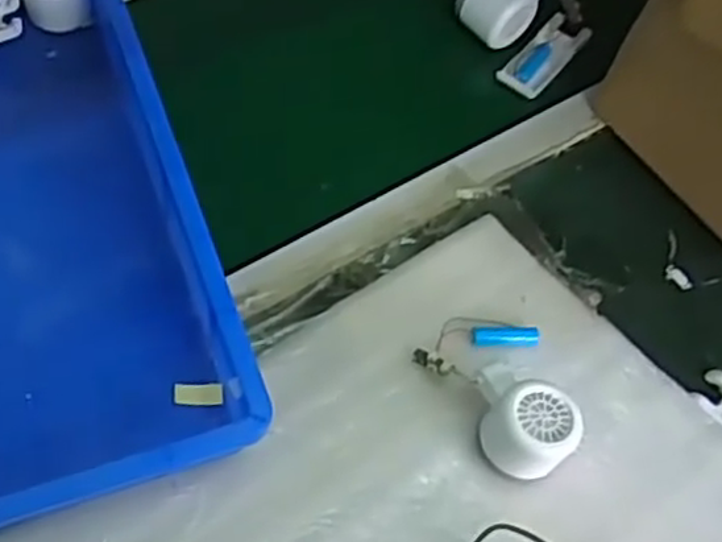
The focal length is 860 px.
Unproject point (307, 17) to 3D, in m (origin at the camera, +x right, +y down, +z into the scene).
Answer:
(-0.054, -0.244, 0.855)

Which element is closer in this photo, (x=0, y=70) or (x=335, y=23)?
(x=0, y=70)

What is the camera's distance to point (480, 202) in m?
0.729

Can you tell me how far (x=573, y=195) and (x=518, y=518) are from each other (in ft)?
0.945

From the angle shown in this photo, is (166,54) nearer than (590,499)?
No

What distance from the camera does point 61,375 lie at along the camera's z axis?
1.965ft

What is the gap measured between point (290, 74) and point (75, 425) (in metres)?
0.408

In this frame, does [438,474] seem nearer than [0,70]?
Yes

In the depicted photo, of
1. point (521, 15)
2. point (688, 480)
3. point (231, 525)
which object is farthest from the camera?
point (521, 15)

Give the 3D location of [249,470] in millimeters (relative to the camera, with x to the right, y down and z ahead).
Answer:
(-77, 137, 577)

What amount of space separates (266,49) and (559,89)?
27.5cm

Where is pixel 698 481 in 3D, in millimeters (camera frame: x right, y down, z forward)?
(237, 150, 619)

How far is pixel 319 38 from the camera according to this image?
33.22 inches

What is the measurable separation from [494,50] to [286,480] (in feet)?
1.492

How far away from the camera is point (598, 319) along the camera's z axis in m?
0.675

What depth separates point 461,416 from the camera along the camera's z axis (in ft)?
2.025

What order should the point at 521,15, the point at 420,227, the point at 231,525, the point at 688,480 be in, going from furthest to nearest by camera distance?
the point at 521,15 > the point at 420,227 > the point at 688,480 > the point at 231,525

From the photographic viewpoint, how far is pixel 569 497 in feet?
1.964

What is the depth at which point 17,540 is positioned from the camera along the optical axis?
532mm

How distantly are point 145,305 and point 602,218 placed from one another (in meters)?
0.385

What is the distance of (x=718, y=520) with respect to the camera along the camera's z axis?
2.002 ft

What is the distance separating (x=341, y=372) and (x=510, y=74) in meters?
0.341

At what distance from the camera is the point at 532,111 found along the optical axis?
2.568 ft
